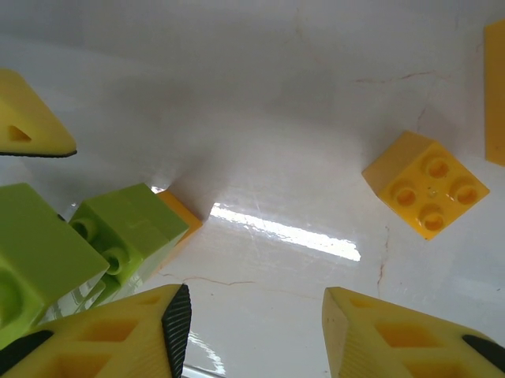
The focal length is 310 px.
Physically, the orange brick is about 0.046 meters in length.
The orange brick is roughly 0.031 meters across.
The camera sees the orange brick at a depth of 0.127 meters.
